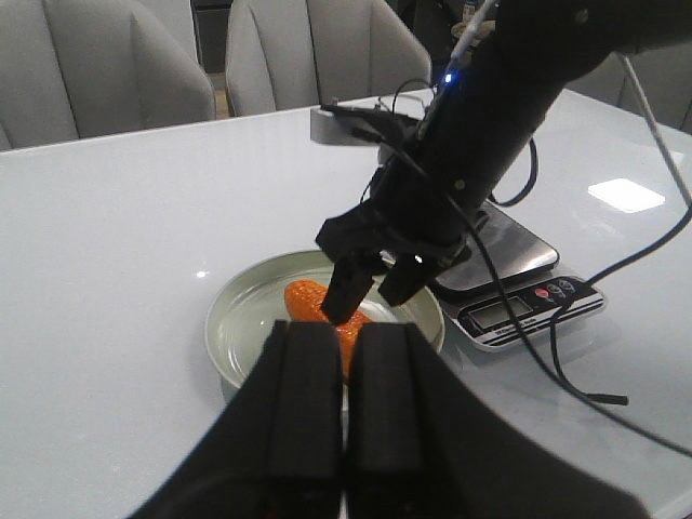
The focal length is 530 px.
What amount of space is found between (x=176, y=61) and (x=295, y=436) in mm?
1072

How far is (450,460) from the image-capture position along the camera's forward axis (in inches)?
2.74

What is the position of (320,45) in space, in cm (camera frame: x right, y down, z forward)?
(-6.1, -44.0, 123.5)

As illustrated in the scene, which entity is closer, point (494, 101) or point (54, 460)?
point (494, 101)

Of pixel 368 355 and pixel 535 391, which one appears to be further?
pixel 535 391

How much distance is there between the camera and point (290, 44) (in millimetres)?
1198

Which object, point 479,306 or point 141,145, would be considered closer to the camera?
point 479,306

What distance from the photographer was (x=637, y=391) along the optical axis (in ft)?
1.375

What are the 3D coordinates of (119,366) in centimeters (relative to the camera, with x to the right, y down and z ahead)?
(-18.5, 10.6, 43.5)

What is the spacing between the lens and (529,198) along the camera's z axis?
2.252 feet

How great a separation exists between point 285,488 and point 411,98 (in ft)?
3.261

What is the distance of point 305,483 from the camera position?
7.2 centimetres

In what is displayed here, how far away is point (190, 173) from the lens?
2.420 feet

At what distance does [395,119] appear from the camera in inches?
13.88

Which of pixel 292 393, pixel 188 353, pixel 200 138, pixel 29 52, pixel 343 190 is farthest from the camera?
pixel 29 52

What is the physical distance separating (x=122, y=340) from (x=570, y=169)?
2.034ft

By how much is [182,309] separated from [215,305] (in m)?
0.057

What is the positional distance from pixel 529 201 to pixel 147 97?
76.7 cm

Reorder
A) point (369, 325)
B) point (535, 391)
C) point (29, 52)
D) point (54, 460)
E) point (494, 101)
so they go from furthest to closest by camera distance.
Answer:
point (29, 52), point (535, 391), point (54, 460), point (494, 101), point (369, 325)

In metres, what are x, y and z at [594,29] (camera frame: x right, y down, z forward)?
(0.119, -0.099, 0.258)

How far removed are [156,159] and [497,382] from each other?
576 millimetres

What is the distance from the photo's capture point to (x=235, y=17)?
1.131 metres

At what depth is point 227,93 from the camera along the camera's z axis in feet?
3.550
